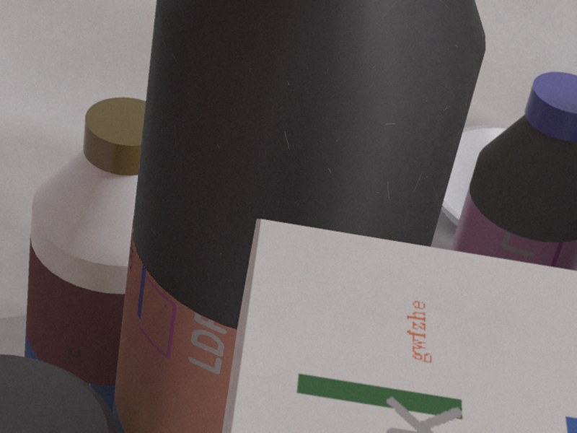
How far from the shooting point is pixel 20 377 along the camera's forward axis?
411mm

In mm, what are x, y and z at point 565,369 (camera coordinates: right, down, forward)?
(45, 25, 225)

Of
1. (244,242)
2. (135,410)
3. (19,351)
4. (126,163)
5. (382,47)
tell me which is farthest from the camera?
(19,351)

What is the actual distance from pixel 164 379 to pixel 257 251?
0.172 m

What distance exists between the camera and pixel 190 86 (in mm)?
343

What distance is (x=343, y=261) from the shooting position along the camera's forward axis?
0.238 meters

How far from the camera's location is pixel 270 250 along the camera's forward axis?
23.7 cm

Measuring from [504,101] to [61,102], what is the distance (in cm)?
25.4

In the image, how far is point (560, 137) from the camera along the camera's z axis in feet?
1.770

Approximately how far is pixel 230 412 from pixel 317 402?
0.045ft

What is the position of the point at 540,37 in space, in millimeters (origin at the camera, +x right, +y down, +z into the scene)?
(158, -112, 859)

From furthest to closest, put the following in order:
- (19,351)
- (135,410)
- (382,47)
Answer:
(19,351), (135,410), (382,47)

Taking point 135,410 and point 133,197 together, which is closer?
point 135,410

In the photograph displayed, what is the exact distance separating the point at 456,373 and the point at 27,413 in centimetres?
21.1

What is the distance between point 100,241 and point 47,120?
0.780ft

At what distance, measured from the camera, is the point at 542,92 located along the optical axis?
54.1cm

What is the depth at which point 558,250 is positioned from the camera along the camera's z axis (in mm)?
559

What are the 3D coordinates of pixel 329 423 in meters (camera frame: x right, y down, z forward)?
(0.006, 0.031, 0.207)

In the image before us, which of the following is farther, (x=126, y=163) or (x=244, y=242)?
(x=126, y=163)

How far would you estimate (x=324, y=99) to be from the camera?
328 mm

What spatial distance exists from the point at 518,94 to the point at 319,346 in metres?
0.601

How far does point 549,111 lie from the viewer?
1.758 feet
